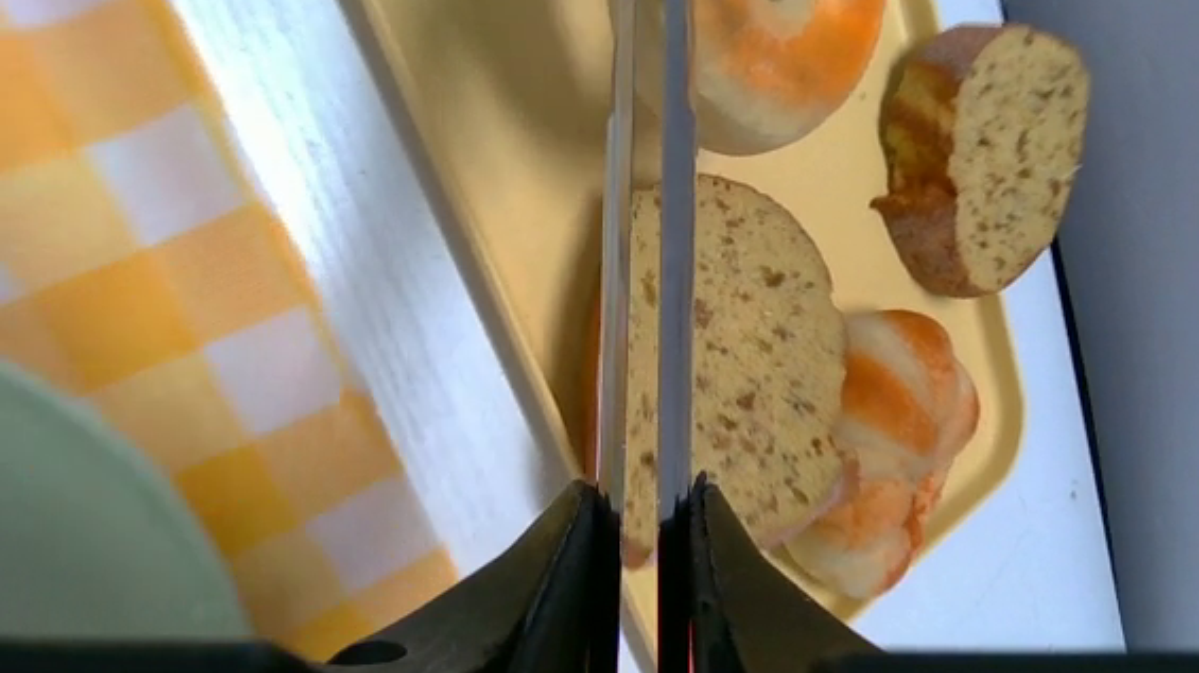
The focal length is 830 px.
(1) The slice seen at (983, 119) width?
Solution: 79 mm
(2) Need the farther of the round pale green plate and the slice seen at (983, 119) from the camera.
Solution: the slice
